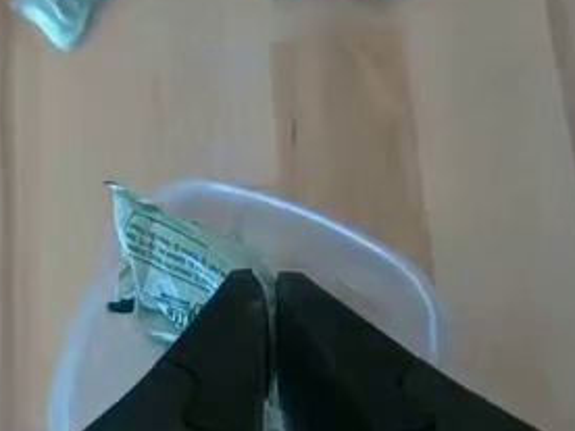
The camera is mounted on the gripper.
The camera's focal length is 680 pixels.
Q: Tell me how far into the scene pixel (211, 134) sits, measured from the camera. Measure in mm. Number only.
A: 224
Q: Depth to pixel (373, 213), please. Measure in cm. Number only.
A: 21.3
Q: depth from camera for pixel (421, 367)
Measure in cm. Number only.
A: 7.6
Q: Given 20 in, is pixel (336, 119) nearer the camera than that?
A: yes
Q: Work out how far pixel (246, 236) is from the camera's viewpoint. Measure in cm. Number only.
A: 21.7
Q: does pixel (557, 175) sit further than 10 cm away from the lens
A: yes
